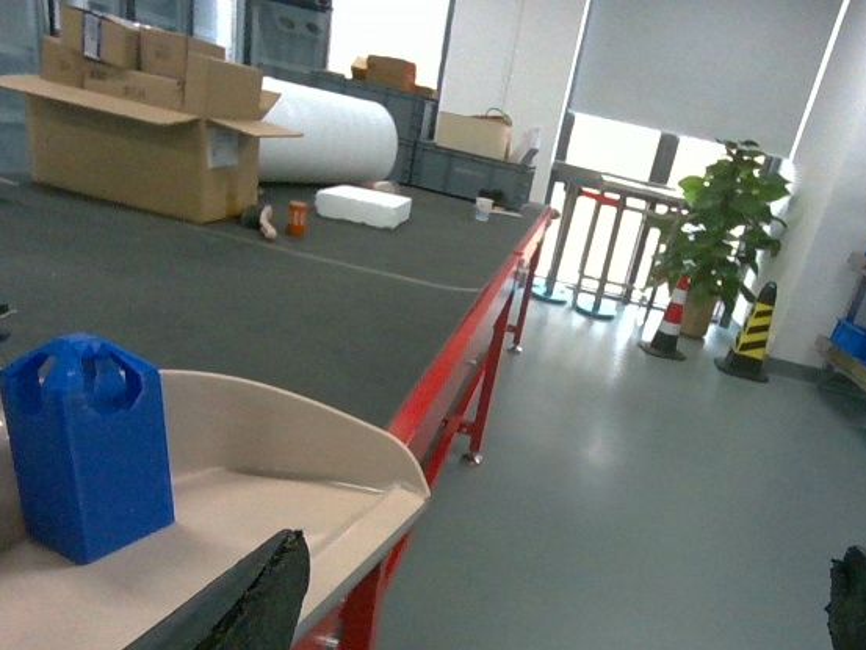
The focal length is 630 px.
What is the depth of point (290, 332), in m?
1.019
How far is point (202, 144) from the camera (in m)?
1.482
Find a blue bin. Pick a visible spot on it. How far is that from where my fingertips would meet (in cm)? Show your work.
Where the fingertips would meet: pixel (567, 531), depth ~ 10.1 cm
Blue bin: pixel (82, 400), depth ~ 26.0 cm
Ahead = object depth - fingertip depth = 26.0 - 10.1 = 15.9 cm
Right of the fingertips ~ -18.7 cm
Down from the fingertips ~ -1.8 cm
Distance = sqrt(ahead**2 + right**2 + down**2) = sqrt(15.9**2 + (-18.7)**2 + (-1.8)**2) = 24.6 cm
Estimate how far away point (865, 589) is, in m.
0.090
